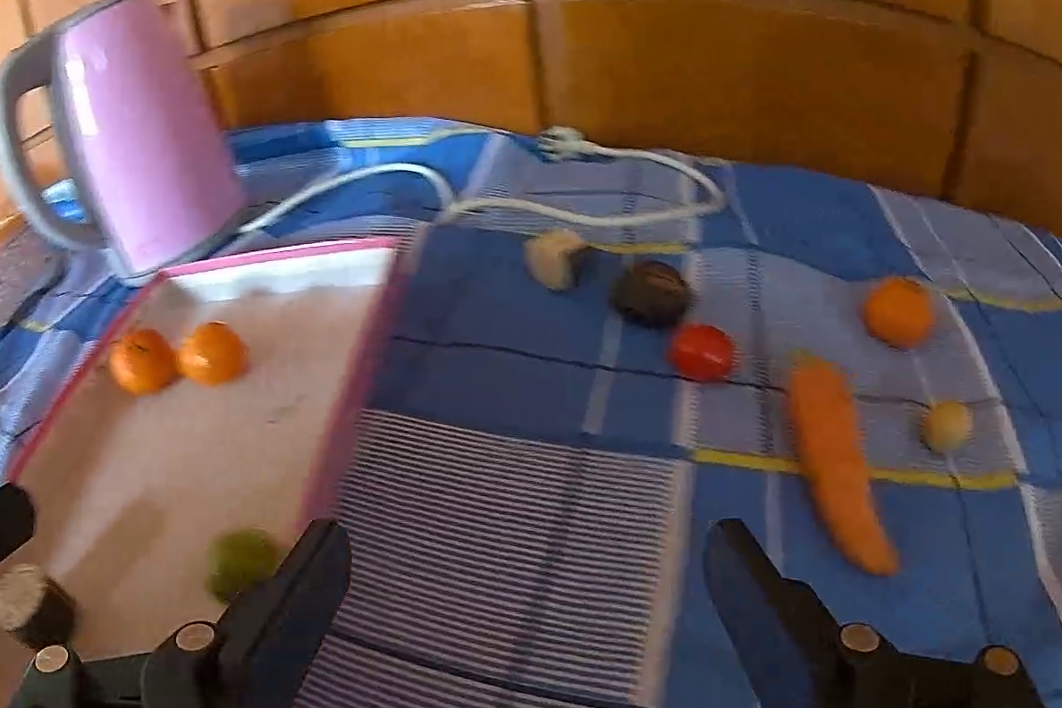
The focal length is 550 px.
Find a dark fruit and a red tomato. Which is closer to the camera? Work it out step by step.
Dark fruit: at (652, 292), depth ≈ 27.3 cm
Red tomato: at (703, 352), depth ≈ 24.0 cm
Depths: 24.0 < 27.3
Closer: red tomato
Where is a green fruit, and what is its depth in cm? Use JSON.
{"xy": [240, 560], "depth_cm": 15.6}
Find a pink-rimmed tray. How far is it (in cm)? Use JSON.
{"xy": [359, 375], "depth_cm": 23.6}
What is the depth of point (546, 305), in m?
0.299
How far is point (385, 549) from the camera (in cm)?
19.3
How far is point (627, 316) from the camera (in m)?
0.281
